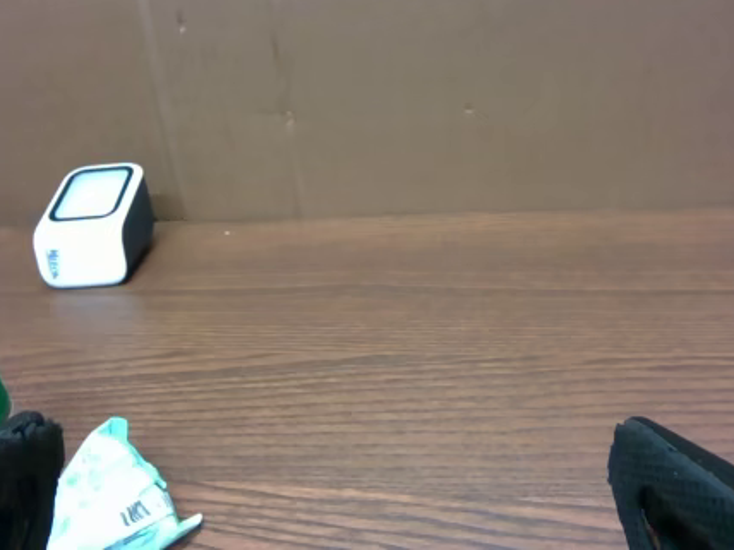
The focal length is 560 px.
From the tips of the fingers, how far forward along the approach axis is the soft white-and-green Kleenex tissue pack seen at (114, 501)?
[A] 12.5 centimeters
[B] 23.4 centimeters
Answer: [A]
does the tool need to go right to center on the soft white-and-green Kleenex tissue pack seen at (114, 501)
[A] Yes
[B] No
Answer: [B]
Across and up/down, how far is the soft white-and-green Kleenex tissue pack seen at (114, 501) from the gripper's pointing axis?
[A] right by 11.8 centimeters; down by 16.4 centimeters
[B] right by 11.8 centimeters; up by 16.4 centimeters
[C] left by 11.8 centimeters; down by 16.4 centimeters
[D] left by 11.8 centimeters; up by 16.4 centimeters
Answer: [C]
